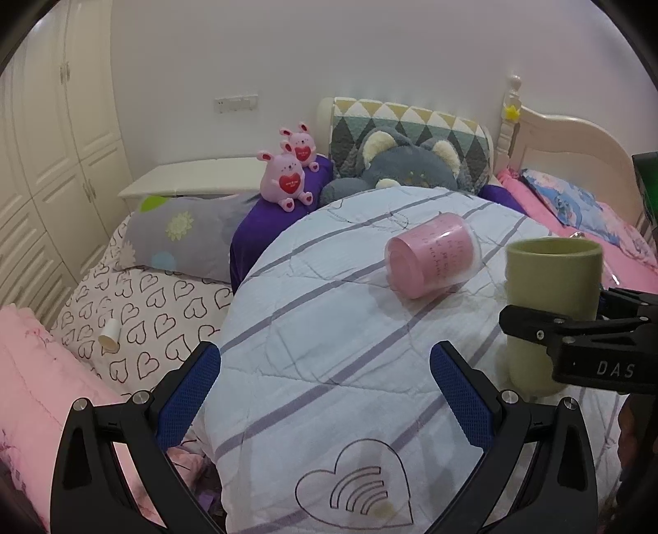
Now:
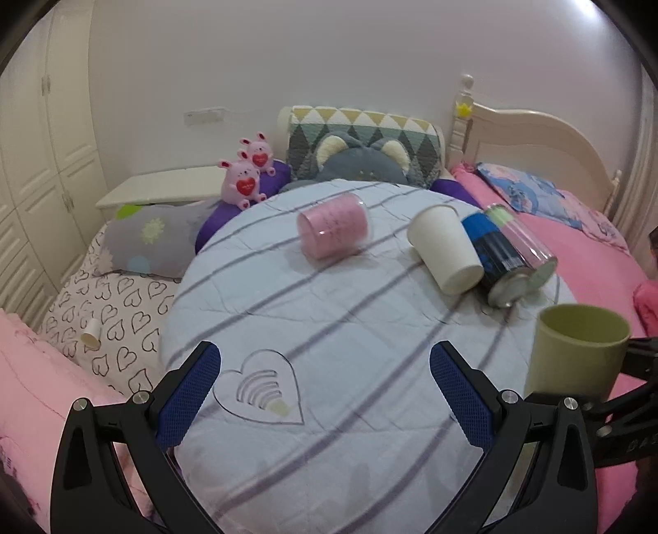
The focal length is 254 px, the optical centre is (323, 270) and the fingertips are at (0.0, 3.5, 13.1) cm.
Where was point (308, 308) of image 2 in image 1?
[411, 373]
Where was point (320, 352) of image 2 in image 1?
[431, 432]
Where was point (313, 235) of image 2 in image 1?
[417, 271]
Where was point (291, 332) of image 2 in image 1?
[394, 409]
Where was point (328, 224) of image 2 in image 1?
[436, 257]
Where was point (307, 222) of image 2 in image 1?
[410, 252]
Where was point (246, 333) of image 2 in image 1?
[334, 413]
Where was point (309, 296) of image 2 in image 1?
[410, 355]
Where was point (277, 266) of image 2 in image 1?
[362, 308]
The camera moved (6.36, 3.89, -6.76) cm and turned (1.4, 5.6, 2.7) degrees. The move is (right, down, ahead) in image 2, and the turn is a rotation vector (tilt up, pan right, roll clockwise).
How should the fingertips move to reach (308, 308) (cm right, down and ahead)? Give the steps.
Same point in image 1: (411, 373)
Lens distortion: too large to triangulate
Depth: about 23.1 cm
Right of the camera = (x - centre x) * depth / focal length = (308 - 323) * 23.1 / 254 = -1.4 cm
Down from the camera = (y - centre y) * depth / focal length = (308 - 270) * 23.1 / 254 = 3.5 cm
Offset = (right, down, depth) - fingertips = (-1.4, 3.5, 23.1) - (0.0, 3.5, 13.1) = (-1.4, 0.0, 10.0) cm
Would the fingertips close on that exact spot? no
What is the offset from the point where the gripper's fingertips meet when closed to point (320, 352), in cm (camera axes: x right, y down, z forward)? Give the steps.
Same point in image 1: (431, 432)
Lens distortion: too large to triangulate
Depth: about 19.6 cm
Right of the camera: about -0.3 cm
Down from the camera: about 6.5 cm
Offset = (right, down, depth) - fingertips = (-0.3, 6.5, 19.6) - (0.0, 3.5, 13.1) = (-0.3, 3.0, 6.5) cm
Would the fingertips close on that exact spot? no
